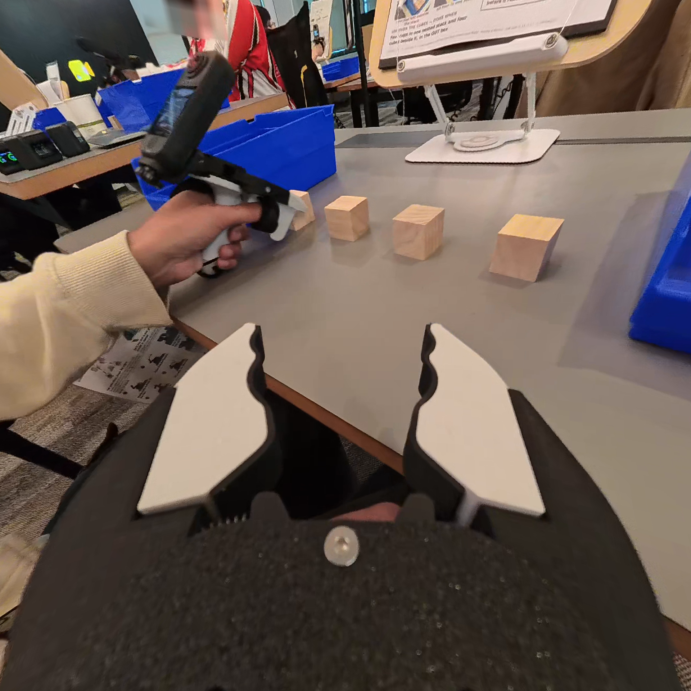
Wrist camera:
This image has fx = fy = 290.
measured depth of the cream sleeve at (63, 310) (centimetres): 26.7
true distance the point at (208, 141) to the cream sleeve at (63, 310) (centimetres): 45.0
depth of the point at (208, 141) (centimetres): 54.8
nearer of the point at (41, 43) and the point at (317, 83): point at (317, 83)
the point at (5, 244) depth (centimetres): 155.0
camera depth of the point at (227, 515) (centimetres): 6.5
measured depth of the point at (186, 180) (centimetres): 30.6
